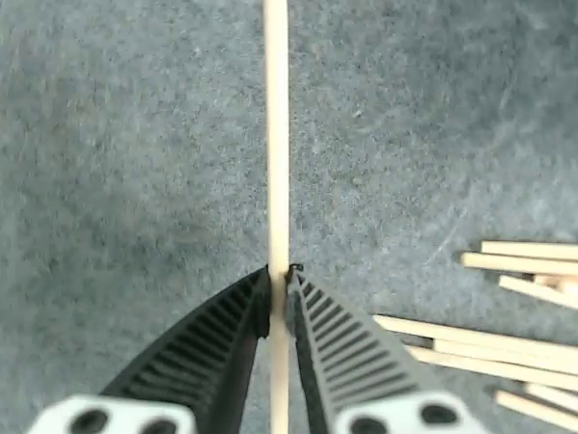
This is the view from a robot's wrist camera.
Work out which of the point at (53, 255) and the point at (525, 6) is closer to the camera.
the point at (525, 6)
Distance, the point at (357, 29) to the point at (53, 255)?
about 189 millimeters
Tell me which of the point at (59, 357) and the point at (515, 405) is more distant from the lens.
the point at (59, 357)
Is the point at (357, 29) less than 100 millimeters out from the lens? Answer yes or no.
no
I need to know if the point at (499, 40) is closer than 100 millimeters to the camera. Answer yes or no.
no
Depth of the point at (475, 7) from the viewer?
about 164 millimeters
If I drew a straight line from the point at (59, 357) to the point at (499, 40), how long would it be?
about 262 millimeters
